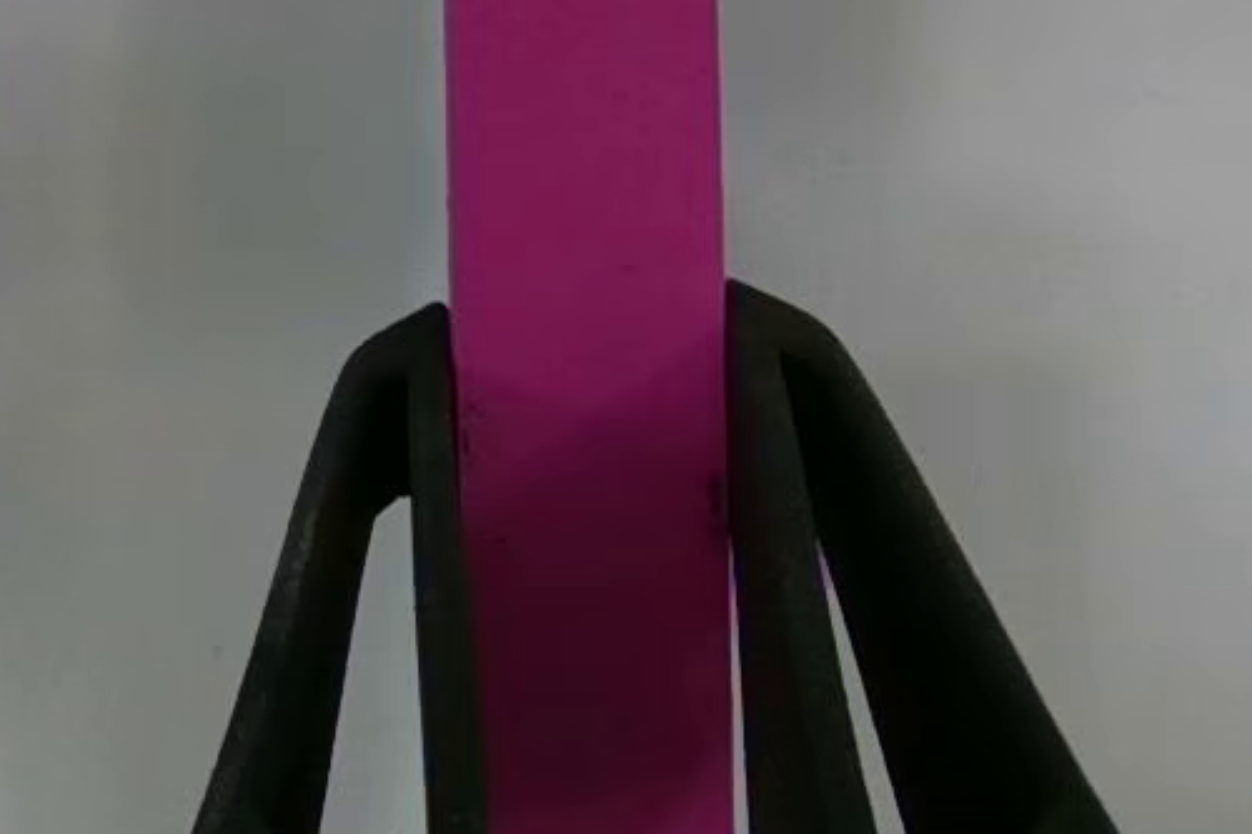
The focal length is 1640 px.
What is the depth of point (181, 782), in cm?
15.1
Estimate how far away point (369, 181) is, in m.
0.149
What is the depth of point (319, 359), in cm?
14.9
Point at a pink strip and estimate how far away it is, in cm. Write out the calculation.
Pixel: (584, 76)
Endpoints: (455, 355), (723, 349)
Size in pixels = √((723 - 455)² + (355 - 349)²) = 268 px
Real size ≈ 2.0 cm
Distance = focal length × real size / size in pixels = 1640 × 2.0 / 268 = 12.2 cm
